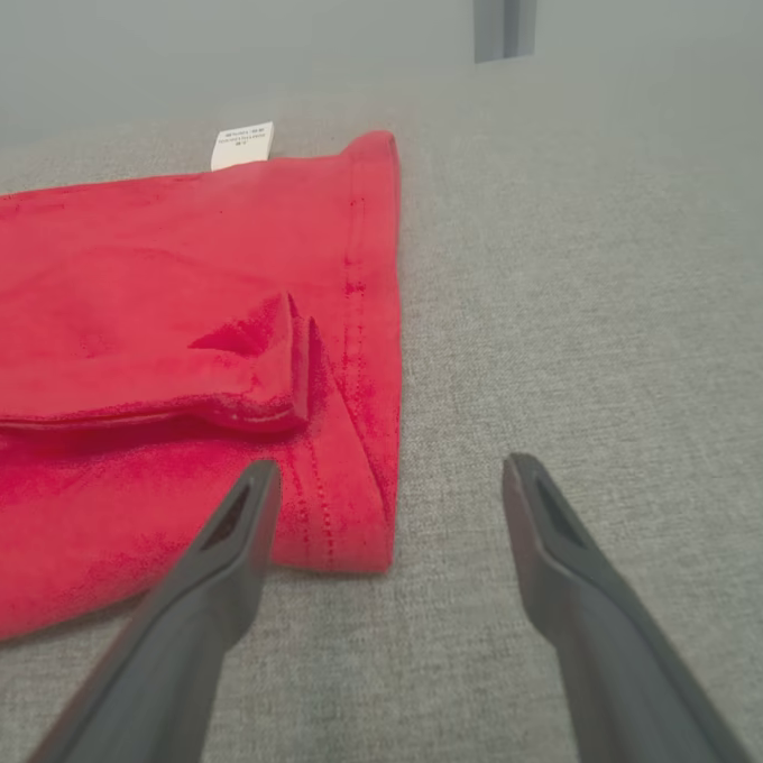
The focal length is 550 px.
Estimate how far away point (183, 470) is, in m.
0.138
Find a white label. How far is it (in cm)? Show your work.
Location: (241, 145)
Endpoints: (213, 151), (270, 140)
Apparent span = sqrt((270 - 213)^2 + (151 - 140)^2) = 58 px
Real span ≈ 2.7 cm
Depth = focal length * real span / apparent span = 550 * 2.7 / 58 = 25.6 cm
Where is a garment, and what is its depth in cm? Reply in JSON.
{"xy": [152, 364], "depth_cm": 14.4}
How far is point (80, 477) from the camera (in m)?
0.143
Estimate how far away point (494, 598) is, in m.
0.124
